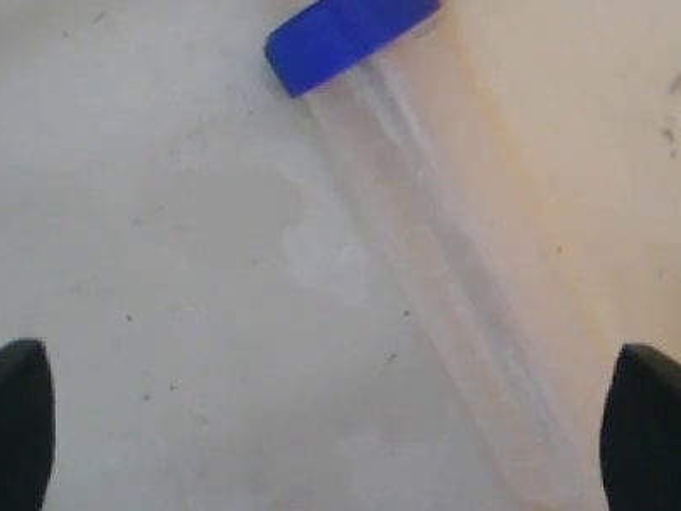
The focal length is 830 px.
In the wrist camera image, the vertical offset of the blue cap at pixel (354, 26) from the gripper's pointing line is 1.8 inches up.
In camera coordinates, the blue cap at pixel (354, 26) has a depth of 5.7 inches.
